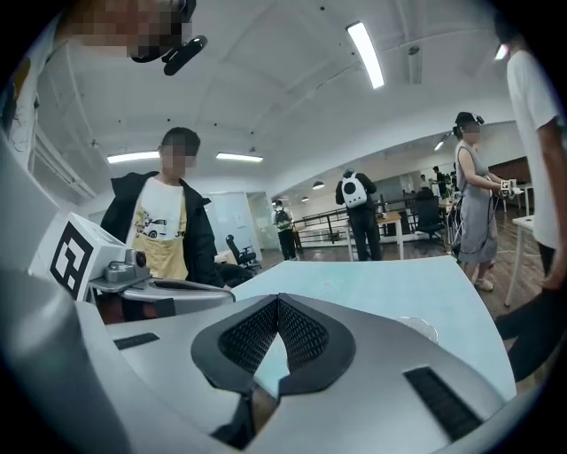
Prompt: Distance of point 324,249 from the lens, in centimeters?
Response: Roughly 350.7 centimeters.

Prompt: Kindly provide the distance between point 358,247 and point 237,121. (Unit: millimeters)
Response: approx 3447 millimeters

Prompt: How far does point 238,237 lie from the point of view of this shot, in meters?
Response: 3.539 meters or so.

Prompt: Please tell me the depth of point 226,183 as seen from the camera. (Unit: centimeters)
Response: It's 348.9 centimeters away.

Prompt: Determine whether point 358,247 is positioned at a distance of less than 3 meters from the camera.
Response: yep

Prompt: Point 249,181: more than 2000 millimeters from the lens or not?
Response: yep

